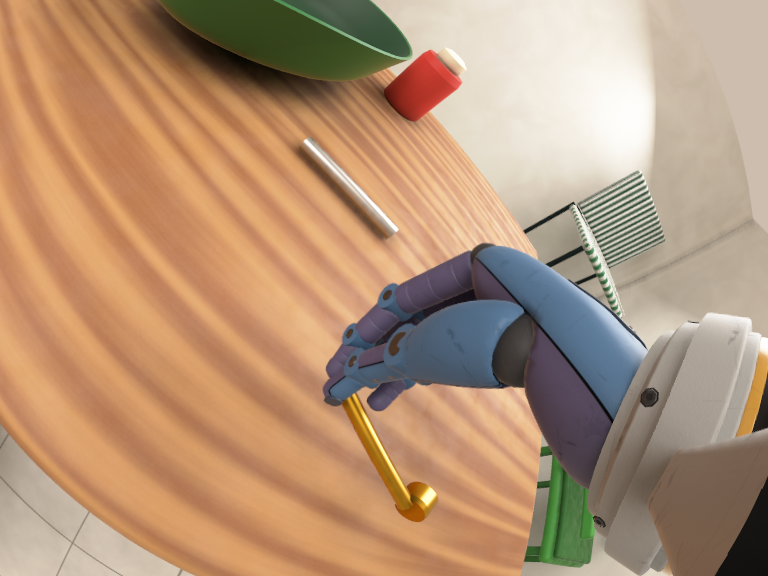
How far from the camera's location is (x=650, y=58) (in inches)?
46.35

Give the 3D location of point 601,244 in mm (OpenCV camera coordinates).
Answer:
(1660, -332, 1983)

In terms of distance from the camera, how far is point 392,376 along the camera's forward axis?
0.138 meters

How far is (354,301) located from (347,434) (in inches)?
4.57

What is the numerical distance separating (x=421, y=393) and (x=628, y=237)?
8.007ft

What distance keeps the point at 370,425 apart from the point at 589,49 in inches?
98.30

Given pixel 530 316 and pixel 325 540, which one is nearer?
pixel 530 316

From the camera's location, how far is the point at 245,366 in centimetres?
18.9

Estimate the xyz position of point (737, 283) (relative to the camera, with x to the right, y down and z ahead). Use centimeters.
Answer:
(275.6, -3.5, 131.4)

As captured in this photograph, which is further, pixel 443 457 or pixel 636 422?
pixel 443 457

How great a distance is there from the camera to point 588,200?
6.025 ft

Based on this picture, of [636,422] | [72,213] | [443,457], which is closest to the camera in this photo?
[636,422]

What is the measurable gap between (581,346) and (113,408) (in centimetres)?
21.1

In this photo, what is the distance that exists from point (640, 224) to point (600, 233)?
345 millimetres

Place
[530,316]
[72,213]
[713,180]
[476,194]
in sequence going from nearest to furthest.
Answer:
[530,316], [72,213], [476,194], [713,180]

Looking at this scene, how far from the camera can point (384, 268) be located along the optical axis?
0.327m

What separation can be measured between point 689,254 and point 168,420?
340.4cm

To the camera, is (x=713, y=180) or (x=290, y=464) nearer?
(x=290, y=464)

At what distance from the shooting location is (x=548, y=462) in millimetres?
1830

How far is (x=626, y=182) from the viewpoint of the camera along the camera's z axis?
5.338ft

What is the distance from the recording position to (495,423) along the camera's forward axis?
36.1 cm

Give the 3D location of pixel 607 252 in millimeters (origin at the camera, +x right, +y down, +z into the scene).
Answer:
(1735, -276, 1999)

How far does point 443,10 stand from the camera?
154.1cm
